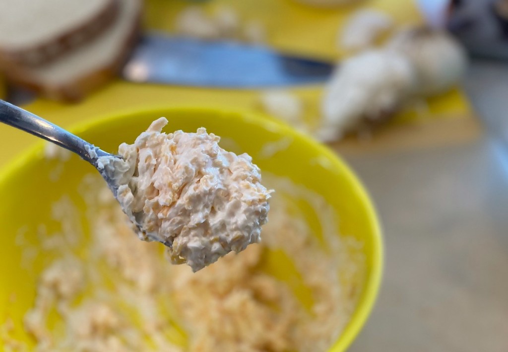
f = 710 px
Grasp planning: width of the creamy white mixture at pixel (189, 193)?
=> 4.9cm
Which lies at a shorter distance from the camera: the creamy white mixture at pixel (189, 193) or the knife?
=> the creamy white mixture
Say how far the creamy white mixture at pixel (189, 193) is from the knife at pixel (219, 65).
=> 18.9cm
